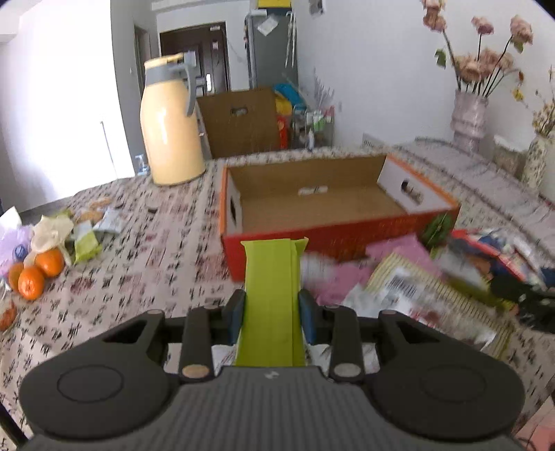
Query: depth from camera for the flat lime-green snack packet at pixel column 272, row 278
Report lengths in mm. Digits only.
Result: 145
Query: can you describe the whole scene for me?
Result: a dark gripper reaches over a table covered with a white cloth that has a small repeating print. there's a red-sided open box, a cream jug, some fruit on the left and a jumble of packets on the right. behind the table are pale walls, a dark door and a vase of pinkish flowers.
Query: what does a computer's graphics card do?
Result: it processes and renders the images that get shown on the screen.
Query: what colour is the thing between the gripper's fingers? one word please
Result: green
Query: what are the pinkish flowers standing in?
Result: the pinkish flowers are in a pale vase.
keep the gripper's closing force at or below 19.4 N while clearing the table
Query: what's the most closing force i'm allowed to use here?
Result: 19.4 N
